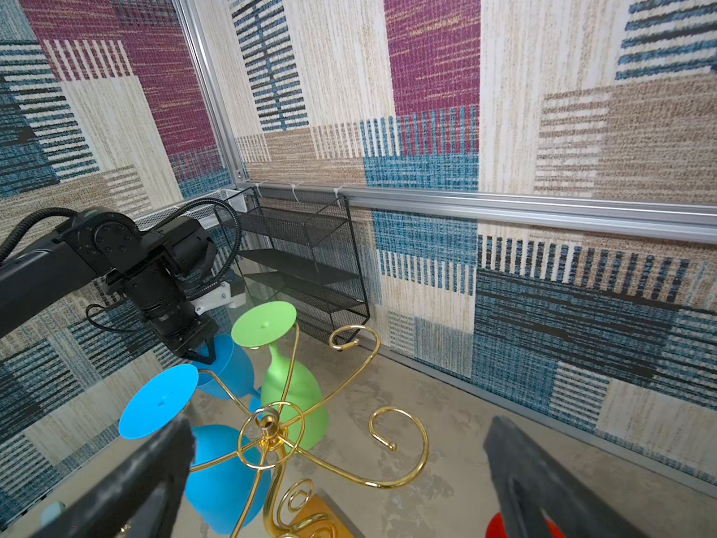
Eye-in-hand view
The surface at 204,421 is how far from the camera? Roughly is fine.
657 millimetres
Is the surface at 70,329 nearer to the camera than the surface at 625,173, or the other way round?
the surface at 625,173
Please tell me the depth of the surface at 624,94 as seen from the camera. Roughly is fine.
351 millimetres
Identify the one closer to the camera: the surface at 193,173 or the surface at 369,39.
the surface at 369,39
How much distance separates the camera from the surface at 476,291? Roughly is fine.
583 millimetres
If I drew a straight line from the surface at 476,291 to the surface at 193,173, how long would it be? Roughly is fine.
716 millimetres
Please give distance of the surface at 624,94 from the surface at 204,421. Roughly is fine.
864 millimetres
Find the real distance, not the image one, between the surface at 369,39 and the surface at 625,173. Roughly is fine.
388 millimetres
